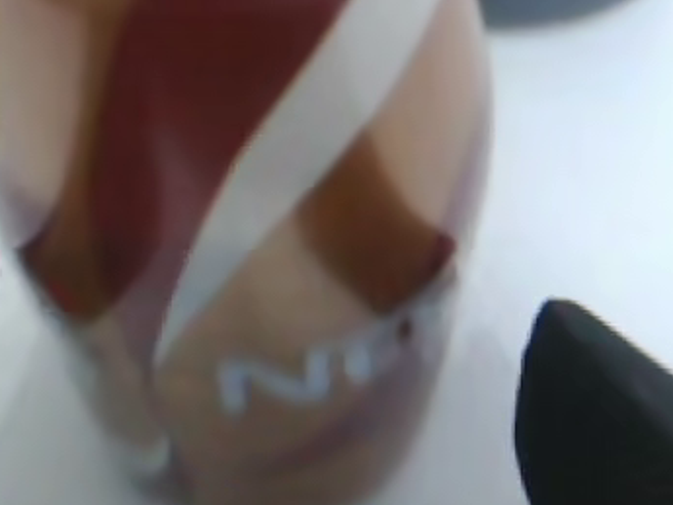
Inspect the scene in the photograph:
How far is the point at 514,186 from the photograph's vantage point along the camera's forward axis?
0.589ft

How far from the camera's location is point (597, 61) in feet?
0.640

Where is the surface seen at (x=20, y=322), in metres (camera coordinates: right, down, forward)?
(-0.055, 0.012, 0.164)

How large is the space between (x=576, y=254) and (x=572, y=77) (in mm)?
41

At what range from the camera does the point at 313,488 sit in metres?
0.134

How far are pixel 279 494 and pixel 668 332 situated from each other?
0.074 m

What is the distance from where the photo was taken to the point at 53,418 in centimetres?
15.5

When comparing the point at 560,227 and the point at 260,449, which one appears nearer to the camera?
the point at 260,449

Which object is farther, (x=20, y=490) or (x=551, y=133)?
(x=551, y=133)

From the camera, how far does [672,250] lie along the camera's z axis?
6.82 inches

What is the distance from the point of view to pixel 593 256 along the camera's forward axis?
17.3 cm

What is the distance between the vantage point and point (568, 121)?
0.187 metres

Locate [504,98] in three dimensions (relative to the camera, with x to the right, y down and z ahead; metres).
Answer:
(0.033, -0.030, 0.190)

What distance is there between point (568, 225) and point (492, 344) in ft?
0.092

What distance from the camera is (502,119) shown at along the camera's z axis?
0.614ft

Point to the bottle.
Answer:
(235, 102)

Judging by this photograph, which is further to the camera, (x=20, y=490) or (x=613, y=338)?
(x=20, y=490)

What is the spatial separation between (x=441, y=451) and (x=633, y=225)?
55mm
